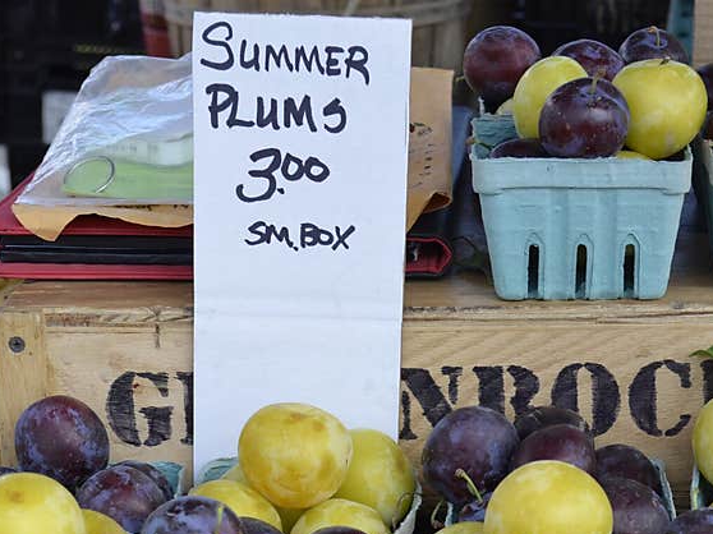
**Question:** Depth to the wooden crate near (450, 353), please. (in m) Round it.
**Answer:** About 1.05 meters

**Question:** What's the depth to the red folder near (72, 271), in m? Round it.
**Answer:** About 1.08 meters

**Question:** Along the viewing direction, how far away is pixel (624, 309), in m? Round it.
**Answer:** About 1.04 meters

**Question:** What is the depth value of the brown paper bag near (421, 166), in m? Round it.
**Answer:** About 1.14 meters

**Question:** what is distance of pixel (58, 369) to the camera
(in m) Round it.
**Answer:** About 1.06 meters

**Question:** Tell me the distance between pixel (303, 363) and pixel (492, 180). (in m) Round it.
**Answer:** About 0.13 meters

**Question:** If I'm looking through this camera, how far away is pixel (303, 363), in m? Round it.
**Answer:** About 1.06 meters

